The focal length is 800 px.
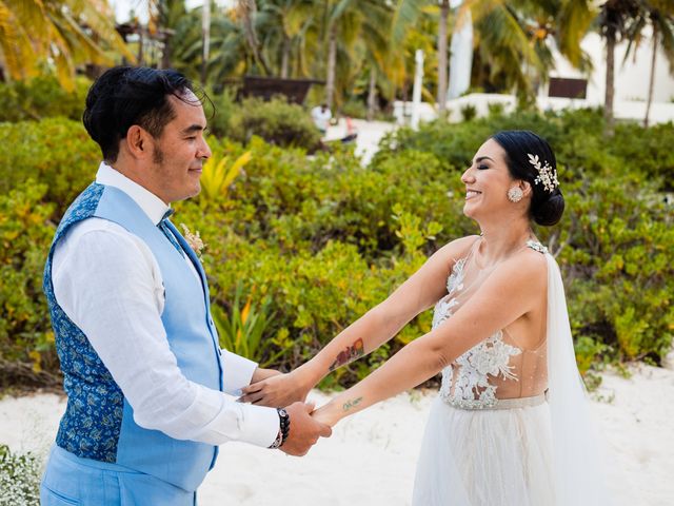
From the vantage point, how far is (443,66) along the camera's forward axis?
24438 millimetres

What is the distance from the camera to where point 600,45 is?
145ft

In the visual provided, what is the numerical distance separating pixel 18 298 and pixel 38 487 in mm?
2509

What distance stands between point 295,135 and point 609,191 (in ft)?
34.0

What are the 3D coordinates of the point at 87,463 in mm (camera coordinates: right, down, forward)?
(-625, 527, 2010)

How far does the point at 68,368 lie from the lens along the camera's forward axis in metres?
2.02

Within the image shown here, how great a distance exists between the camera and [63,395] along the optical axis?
5.51 m

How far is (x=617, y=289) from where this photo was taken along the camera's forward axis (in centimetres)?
711

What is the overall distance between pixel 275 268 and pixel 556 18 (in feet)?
55.5

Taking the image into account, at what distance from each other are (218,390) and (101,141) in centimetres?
74

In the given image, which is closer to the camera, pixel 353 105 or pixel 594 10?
pixel 594 10

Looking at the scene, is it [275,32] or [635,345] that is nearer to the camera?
[635,345]

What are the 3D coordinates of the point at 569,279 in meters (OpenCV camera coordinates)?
(2.19, 0.25, 7.57)

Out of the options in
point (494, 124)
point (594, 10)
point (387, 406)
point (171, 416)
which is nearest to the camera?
point (171, 416)

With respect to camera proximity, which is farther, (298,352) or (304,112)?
(304,112)

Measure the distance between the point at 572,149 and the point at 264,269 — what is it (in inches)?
391

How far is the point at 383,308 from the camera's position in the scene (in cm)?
294

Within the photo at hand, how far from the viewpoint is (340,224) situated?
8.45m

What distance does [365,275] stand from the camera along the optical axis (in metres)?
6.50

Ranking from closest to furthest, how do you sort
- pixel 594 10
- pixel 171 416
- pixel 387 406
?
pixel 171 416, pixel 387 406, pixel 594 10

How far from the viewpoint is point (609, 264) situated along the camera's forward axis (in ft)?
23.6

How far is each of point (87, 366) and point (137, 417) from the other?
192 mm

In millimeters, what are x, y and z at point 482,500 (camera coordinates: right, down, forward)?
(488, 827, 2682)
